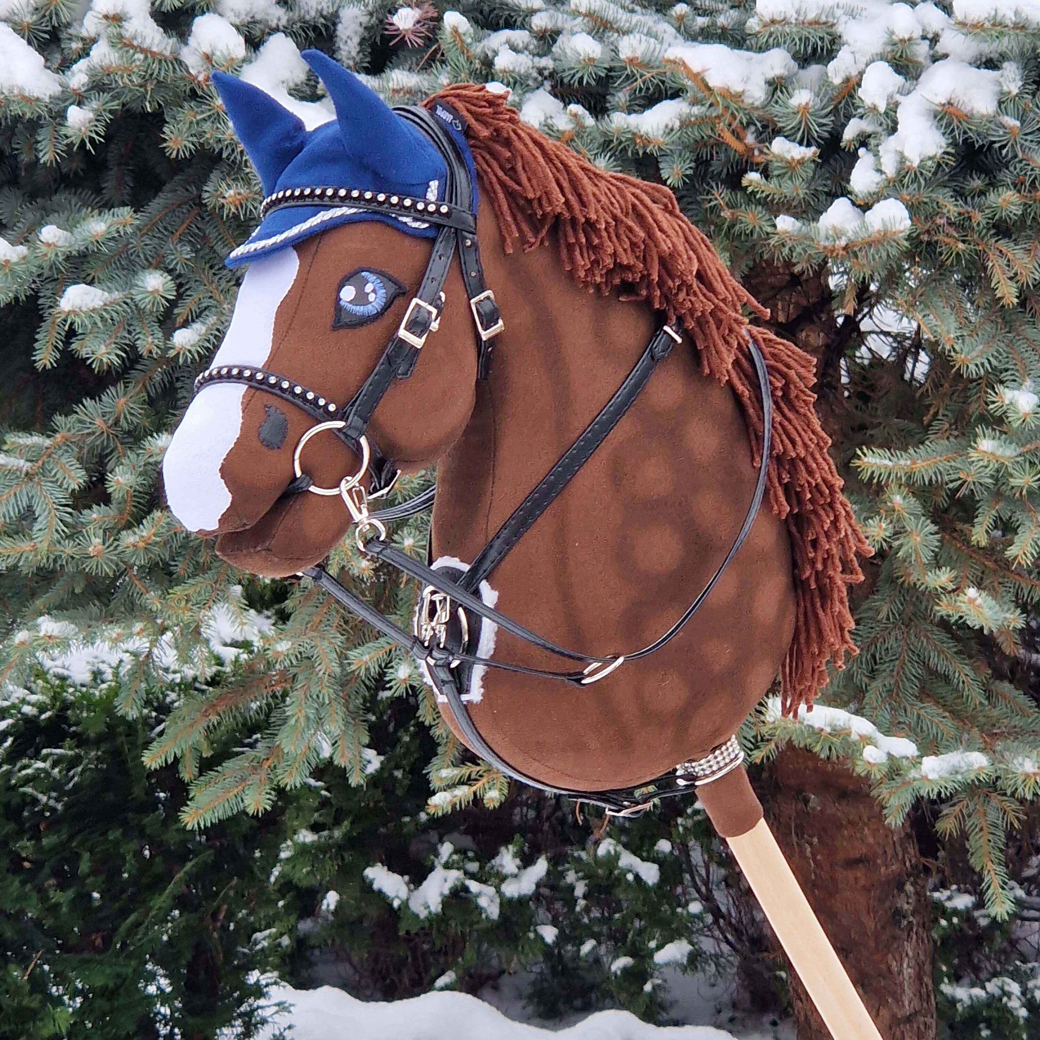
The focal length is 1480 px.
The bit ring at 346,478 is roughly 0.042 meters across.
In real life, the brown yarn mane at 713,318 is about 0.407 meters long.
Taking depth into account, the blue fleece ear bonnet at 332,157 and the brown yarn mane at 713,318 are 0.246 meters apart.
